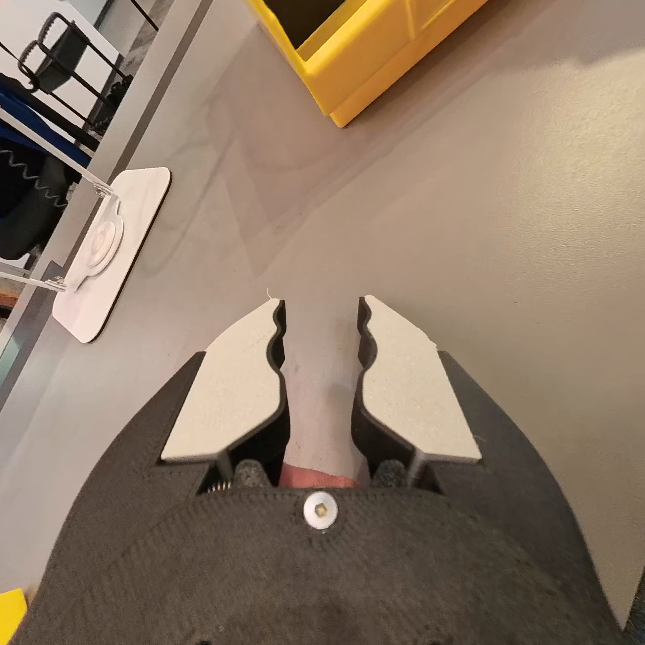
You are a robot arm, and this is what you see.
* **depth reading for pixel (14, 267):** 2798 mm.
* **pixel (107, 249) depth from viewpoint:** 327 mm.
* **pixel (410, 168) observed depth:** 166 mm.
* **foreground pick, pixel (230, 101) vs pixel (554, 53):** Pixel (554, 53).
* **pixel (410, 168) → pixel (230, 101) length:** 254 mm.
